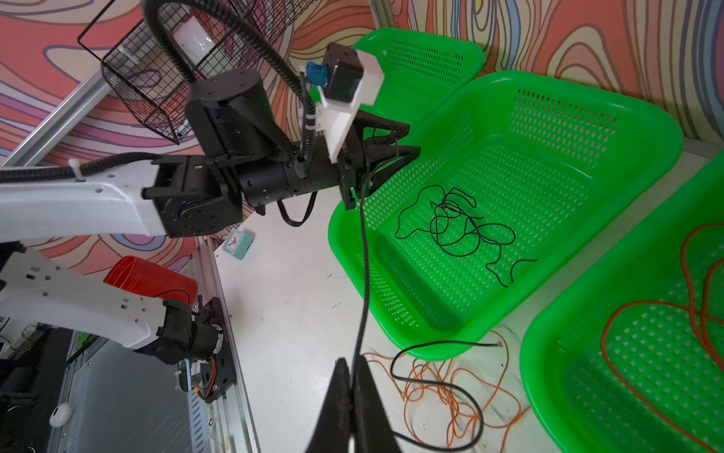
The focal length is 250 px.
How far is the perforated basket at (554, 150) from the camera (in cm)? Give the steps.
Actual size ≈ 27.2 cm
Opposite edges: (430, 115), (562, 264)
Size in pixels = √((562 − 430)² + (264 − 115)²) = 199 px
Distance = focal length × actual size / size in pixels = 250 × 27.2 / 199 = 34.2 cm
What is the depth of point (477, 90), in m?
0.403
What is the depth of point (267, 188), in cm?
27.4
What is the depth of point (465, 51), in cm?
45.9
